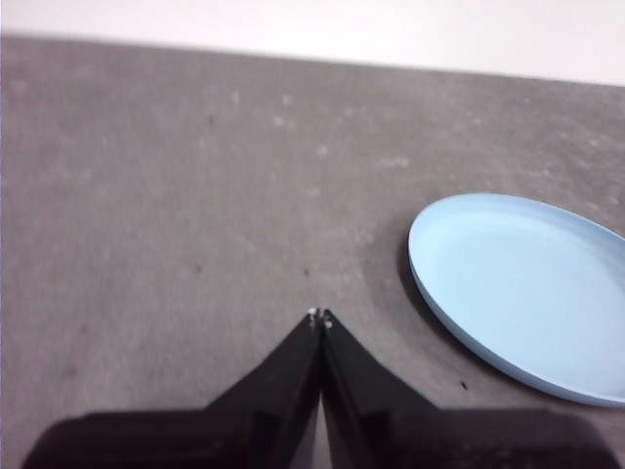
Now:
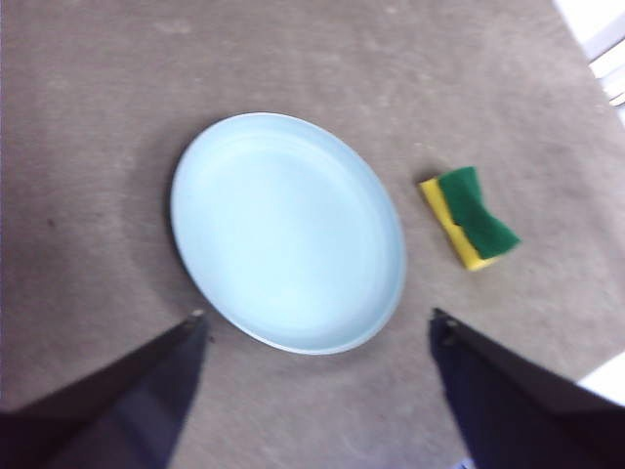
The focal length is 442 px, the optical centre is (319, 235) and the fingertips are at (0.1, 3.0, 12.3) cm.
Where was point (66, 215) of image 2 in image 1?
[318, 267]
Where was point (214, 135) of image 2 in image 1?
[439, 210]
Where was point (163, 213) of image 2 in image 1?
[399, 271]
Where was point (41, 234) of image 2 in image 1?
[299, 278]
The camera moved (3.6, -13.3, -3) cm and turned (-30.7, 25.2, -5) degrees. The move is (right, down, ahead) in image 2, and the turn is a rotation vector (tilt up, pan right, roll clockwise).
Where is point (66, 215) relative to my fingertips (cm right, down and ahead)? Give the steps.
Same point in image 1: (318, 267)
Lens distortion: small
With the camera's turn undone = (318, 267) rotated by (30.7, -25.2, 5) degrees = (100, -12)
Parallax in y = -12 - 215 = -227 px
Pixels from centre = -12 - 235 = -247 px
Depth = (focal length * move down - pixels from centre * move ahead) / parallax = (442 * (-13.3) - (-247) * (-3)) / (-227) = (-5878.6 - 741) / (-227) = -6619.6 / (-227) = 29.2 cm
Right of the camera = (x - centre x) * depth / focal length = (66 - 319) * 29.2 / 442 = -16.7 cm
Down from the camera = (y - centre y) * depth / focal length = (215 - 235) * 29.2 / 442 = -1.3 cm
Offset = (right, down, depth) - fingertips = (-16.7, -1.3, 29.2) - (0.1, 3.0, 12.3) = (-16.8, -4.3, 16.9) cm
Would closing now pinch that exact spot? no
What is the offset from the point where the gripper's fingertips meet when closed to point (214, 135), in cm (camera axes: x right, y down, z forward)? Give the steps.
Same point in image 1: (439, 210)
Lens distortion: small
With the camera's turn undone = (439, 210) rotated by (30.7, -25.2, 5) degrees = (254, -58)
Parallax in y = -58 - 135 = -193 px
Pixels from centre = -58 - 235 = -293 px
Depth = (focal length * move down - pixels from centre * move ahead) / parallax = (442 * (-13.3) - (-293) * (-3)) / (-193) = (-5878.6 - 879) / (-193) = -6757.6 / (-193) = 35.0 cm
Right of the camera = (x - centre x) * depth / focal length = (214 - 319) * 35.0 / 442 = -8.3 cm
Down from the camera = (y - centre y) * depth / focal length = (135 - 235) * 35.0 / 442 = -7.9 cm
Offset = (right, down, depth) - fingertips = (-8.3, -7.9, 35.0) - (0.1, 3.0, 12.3) = (-8.4, -10.9, 22.7) cm
Would closing now pinch that exact spot? no
